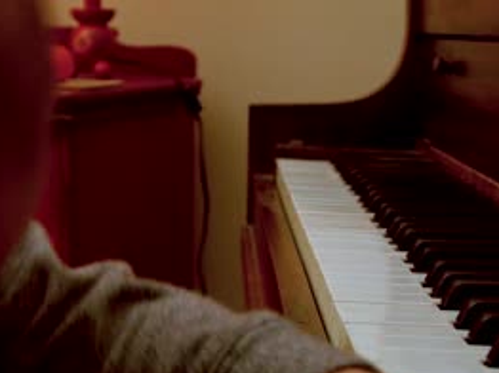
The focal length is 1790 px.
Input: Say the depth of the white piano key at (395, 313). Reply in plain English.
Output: I'd estimate 76.7 cm.
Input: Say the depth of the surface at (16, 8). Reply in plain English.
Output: I'd estimate 42.2 cm.
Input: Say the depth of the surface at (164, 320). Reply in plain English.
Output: I'd estimate 61.7 cm.
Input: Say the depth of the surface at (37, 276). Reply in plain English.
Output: I'd estimate 63.4 cm.
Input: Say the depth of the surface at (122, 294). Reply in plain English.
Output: I'd estimate 63.4 cm.
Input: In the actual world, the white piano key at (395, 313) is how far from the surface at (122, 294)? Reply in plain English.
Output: roughly 17.0 cm
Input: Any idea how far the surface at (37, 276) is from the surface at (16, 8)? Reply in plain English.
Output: About 22.4 cm, straight-line.
